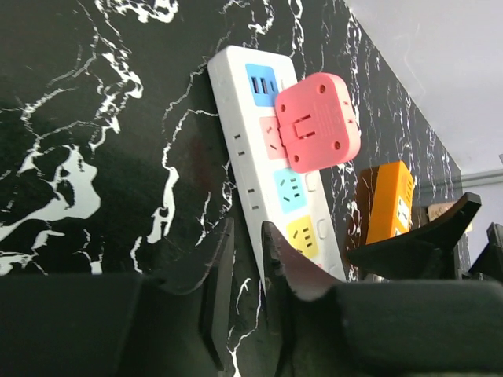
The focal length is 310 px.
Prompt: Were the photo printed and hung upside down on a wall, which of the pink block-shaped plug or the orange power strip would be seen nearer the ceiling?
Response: The orange power strip.

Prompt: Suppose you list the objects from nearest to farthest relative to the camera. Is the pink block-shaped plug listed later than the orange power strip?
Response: No.

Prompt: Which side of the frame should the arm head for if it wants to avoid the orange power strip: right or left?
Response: Left.

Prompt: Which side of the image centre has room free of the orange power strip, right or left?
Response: Left.

